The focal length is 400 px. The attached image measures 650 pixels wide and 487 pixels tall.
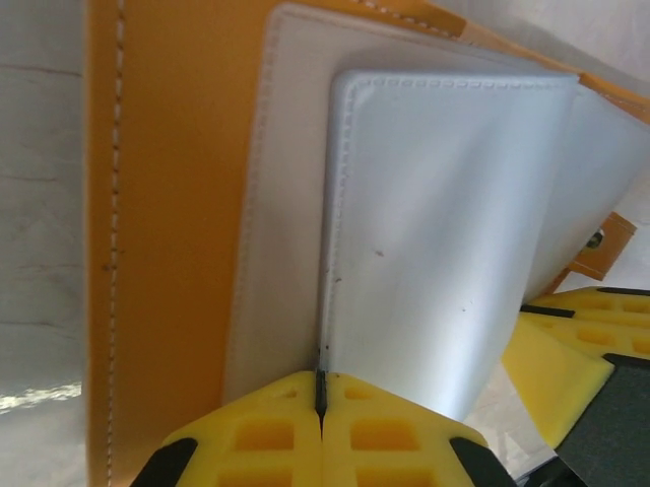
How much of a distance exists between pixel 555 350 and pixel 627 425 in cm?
2.4

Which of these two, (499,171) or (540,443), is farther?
(540,443)

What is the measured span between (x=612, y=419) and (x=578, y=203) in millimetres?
66

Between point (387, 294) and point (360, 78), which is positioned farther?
point (387, 294)

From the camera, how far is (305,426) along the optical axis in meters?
0.066

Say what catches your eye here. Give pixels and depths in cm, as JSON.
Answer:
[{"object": "grey-blue pocket leaf", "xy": [436, 233], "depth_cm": 9.9}, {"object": "tan cover", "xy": [164, 202], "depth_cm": 6.7}]

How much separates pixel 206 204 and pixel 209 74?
0.85 inches

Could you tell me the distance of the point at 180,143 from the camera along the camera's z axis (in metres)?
0.064

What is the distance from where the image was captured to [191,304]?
0.078 meters

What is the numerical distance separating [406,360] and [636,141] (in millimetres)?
105

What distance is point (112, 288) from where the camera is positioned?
0.069 m

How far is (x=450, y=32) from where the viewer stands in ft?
0.254

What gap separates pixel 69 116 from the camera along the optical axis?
0.055 meters

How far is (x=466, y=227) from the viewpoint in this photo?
0.104 meters

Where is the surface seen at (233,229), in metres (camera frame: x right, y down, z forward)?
(-0.016, -0.003, 0.075)

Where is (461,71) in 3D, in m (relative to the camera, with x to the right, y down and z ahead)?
(0.029, -0.036, 0.081)

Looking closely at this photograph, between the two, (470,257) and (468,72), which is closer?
(468,72)

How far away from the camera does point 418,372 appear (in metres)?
0.123
